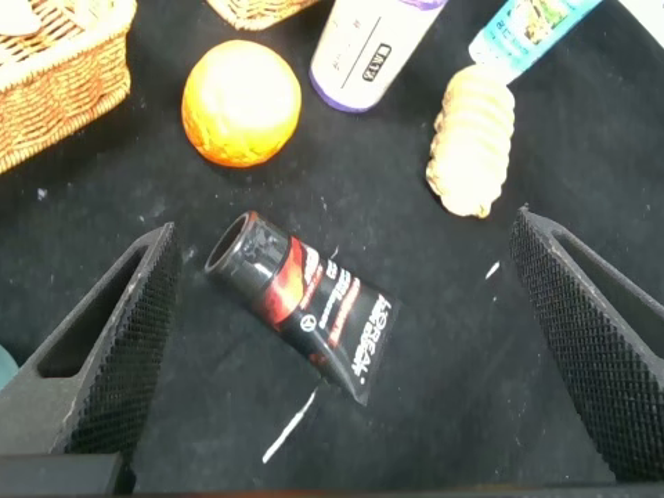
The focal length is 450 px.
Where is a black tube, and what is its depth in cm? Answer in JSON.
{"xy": [328, 313], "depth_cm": 26.4}
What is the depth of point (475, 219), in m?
0.370
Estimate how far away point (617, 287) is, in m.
0.090
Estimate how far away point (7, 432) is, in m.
0.066
